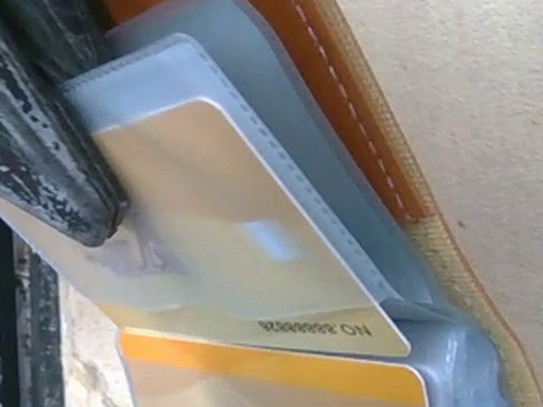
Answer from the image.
what is distance of the spot at pixel (96, 74) to the camera 0.109 metres
Ranking the spot at pixel (180, 277) and the spot at pixel (41, 164) by distance from the camera, which comes out farther? the spot at pixel (180, 277)
distance from camera to the spot at pixel (418, 395)? 0.123 metres
Can you measure the spot at pixel (9, 148) to the spot at pixel (96, 74)? 0.021 metres
Camera-to-spot at pixel (9, 148) range? 0.118 metres
Using depth, how far is the spot at pixel (99, 59) from the spot at pixel (180, 277)? 0.044 metres
